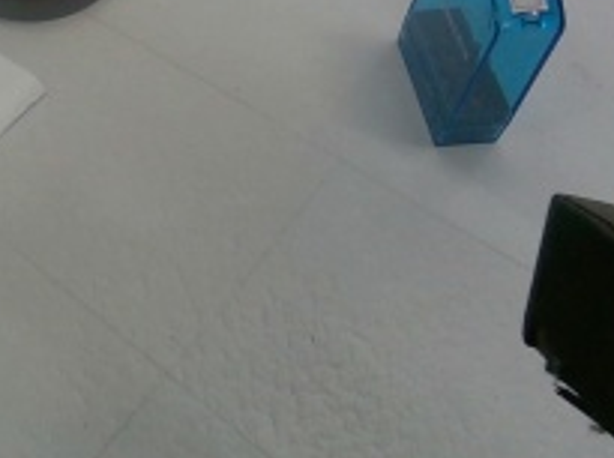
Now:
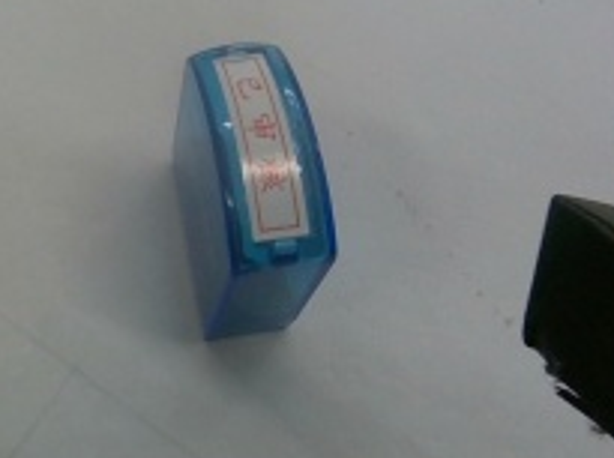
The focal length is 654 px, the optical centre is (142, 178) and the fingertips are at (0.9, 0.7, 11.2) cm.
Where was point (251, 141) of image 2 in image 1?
out of view
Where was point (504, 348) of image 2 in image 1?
out of view
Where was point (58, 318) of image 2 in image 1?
[325, 129]
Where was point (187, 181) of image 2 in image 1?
[413, 45]
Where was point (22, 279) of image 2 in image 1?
[295, 106]
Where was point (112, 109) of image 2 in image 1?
[348, 7]
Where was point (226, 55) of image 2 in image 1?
out of view
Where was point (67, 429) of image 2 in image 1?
[339, 194]
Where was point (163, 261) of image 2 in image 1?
[397, 99]
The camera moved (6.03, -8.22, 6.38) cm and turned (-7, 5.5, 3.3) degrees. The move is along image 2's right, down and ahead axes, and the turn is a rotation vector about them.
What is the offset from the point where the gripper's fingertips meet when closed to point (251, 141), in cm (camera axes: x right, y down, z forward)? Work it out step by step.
Same point in image 1: out of view, so can't triangulate
Depth ~ 11.6 cm
Right of the camera = (x - centre x) * depth / focal length = (251 - 142) * 11.6 / 654 = 1.9 cm
Down from the camera = (y - centre y) * depth / focal length = (141 - 178) * 11.6 / 654 = -0.7 cm
Offset = (right, down, depth) - fingertips = (1.9, -0.7, 11.6) - (0.9, 0.7, 11.2) = (1.0, -1.4, 0.4) cm
Is that point where the fingertips would close? maybe
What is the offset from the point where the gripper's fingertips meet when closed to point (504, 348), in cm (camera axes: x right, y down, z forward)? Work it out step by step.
Same point in image 1: out of view, so can't triangulate
Depth ~ 15.7 cm
Right of the camera = (x - centre x) * depth / focal length = (504 - 142) * 15.7 / 654 = 8.7 cm
Down from the camera = (y - centre y) * depth / focal length = (348 - 178) * 15.7 / 654 = 4.1 cm
Offset = (right, down, depth) - fingertips = (8.7, 4.1, 15.7) - (0.9, 0.7, 11.2) = (7.8, 3.4, 4.5) cm
Is that point where the fingertips would close? no
